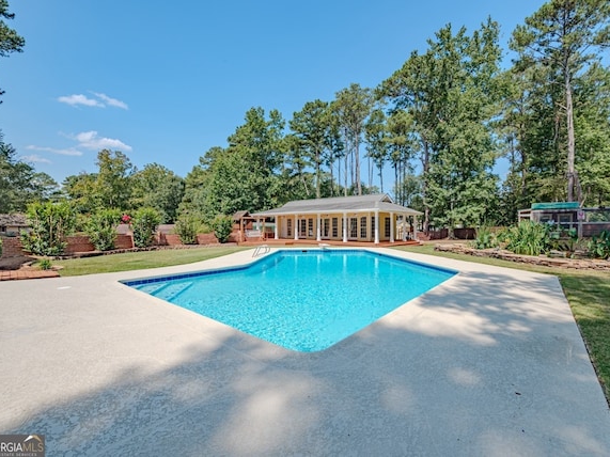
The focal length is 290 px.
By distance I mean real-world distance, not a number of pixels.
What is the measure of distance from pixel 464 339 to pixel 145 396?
3.36 meters

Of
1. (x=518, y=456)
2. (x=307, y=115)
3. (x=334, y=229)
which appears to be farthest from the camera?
(x=307, y=115)

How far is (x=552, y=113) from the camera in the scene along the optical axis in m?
21.4

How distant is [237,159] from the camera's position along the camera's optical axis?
103 ft

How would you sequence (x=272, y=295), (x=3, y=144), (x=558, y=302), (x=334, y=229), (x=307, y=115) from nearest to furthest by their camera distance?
(x=558, y=302) → (x=272, y=295) → (x=3, y=144) → (x=334, y=229) → (x=307, y=115)

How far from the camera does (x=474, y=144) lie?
21.5 m

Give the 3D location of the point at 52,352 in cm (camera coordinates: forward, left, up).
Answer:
(337, 275, -136)

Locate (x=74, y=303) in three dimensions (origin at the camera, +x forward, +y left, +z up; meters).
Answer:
(5.43, 4.07, -1.33)

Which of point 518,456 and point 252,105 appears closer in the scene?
point 518,456

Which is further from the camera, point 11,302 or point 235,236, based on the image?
point 235,236

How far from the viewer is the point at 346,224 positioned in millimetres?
20017

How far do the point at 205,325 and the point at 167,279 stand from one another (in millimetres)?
5098

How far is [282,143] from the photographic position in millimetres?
32597

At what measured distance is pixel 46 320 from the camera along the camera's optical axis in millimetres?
4491

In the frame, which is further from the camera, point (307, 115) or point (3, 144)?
point (307, 115)

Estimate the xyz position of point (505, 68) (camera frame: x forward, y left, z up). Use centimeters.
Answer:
(2338, -1657, 1316)

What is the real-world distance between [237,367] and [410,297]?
17.4ft

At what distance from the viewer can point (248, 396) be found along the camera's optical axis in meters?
2.36

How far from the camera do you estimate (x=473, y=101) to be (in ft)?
72.2

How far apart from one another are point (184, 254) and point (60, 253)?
4913 millimetres

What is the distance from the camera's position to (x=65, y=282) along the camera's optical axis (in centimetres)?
745

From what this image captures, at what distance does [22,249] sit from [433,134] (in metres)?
26.2

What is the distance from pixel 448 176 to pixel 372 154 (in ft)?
38.1
